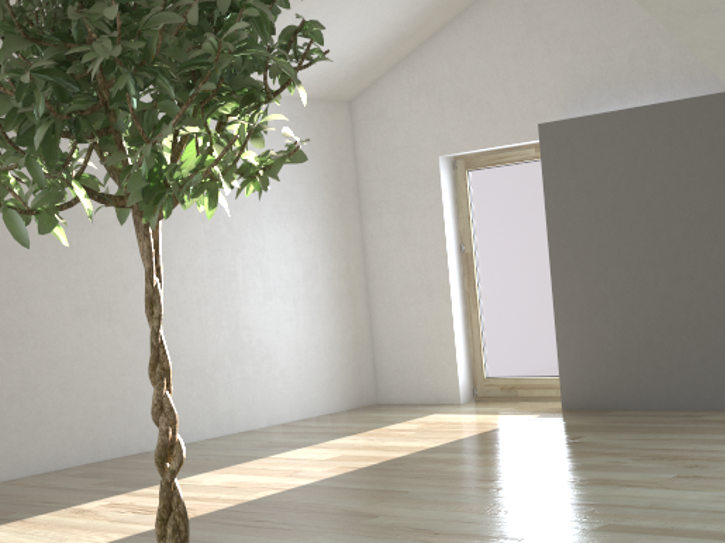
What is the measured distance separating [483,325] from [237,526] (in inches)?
195

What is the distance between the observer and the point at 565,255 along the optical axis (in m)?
9.58

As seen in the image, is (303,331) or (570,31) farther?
(303,331)

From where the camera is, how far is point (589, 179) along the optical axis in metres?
9.40

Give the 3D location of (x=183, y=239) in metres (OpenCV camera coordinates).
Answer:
(-1.40, -0.24, 10.01)

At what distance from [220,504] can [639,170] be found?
4081mm

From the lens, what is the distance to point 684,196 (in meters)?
8.84

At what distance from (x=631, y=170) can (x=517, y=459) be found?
272cm

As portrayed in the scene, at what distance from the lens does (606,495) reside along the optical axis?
607 cm

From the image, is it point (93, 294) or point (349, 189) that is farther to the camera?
point (349, 189)

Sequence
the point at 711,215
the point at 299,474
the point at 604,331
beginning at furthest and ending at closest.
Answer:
the point at 604,331 → the point at 711,215 → the point at 299,474

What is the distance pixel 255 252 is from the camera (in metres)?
10.5

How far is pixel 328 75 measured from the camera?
1079 centimetres

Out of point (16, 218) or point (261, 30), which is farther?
point (16, 218)

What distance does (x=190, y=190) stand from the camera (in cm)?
207

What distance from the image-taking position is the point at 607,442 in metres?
7.78

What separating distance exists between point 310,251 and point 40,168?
350 inches

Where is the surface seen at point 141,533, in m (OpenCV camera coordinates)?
(-1.10, 1.32, 6.32)

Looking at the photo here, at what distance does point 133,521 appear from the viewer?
6.70 m

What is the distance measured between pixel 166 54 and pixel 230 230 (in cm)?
836

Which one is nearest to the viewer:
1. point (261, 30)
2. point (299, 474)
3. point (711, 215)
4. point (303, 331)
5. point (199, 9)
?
point (261, 30)

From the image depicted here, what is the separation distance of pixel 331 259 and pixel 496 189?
5.31 feet

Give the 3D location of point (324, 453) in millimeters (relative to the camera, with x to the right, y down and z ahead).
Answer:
(-257, 1249, 8546)
